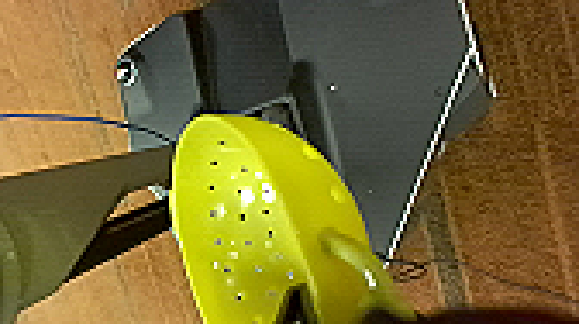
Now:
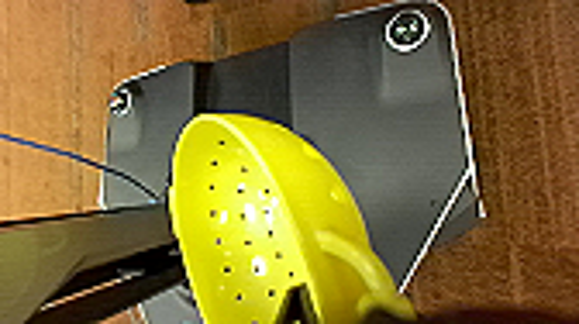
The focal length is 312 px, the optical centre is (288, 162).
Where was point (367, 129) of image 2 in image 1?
[362, 35]
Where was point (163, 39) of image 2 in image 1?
[150, 1]
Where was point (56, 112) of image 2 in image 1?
[75, 100]
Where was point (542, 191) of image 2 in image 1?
[565, 60]
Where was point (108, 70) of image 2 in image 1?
[108, 47]
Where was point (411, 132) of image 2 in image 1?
[408, 26]
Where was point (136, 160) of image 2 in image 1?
[156, 122]
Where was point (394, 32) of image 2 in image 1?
out of view
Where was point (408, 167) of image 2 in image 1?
[409, 62]
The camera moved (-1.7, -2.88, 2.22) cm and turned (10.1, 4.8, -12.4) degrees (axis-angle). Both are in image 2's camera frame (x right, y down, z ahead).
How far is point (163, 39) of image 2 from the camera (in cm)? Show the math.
Same point in image 1: (150, 1)
Lens distortion: small
With the camera's turn undone = (150, 1) rotated by (-10.1, -4.8, 12.4) degrees = (161, 34)
Shift in y = 34 - 39 = -5 px, too small to triangulate
Depth by eye ≈ 96.6 cm
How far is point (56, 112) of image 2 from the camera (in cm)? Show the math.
Same point in image 1: (75, 100)
Lens distortion: small
With the camera's turn undone = (75, 100) rotated by (-10.1, -4.8, 12.4) degrees = (56, 105)
Shift in y = 105 - 112 = -7 px, too small to triangulate
Depth by eye ≈ 116.7 cm
